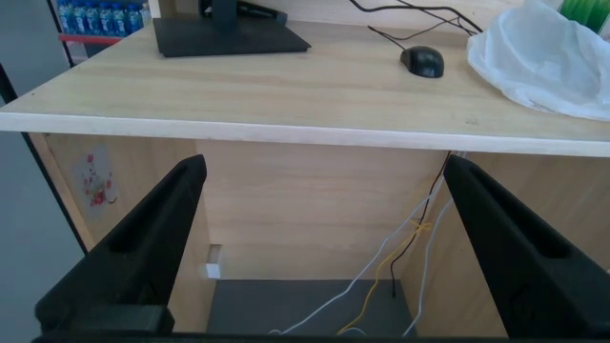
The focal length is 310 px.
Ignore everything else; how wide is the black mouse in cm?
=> 6.1
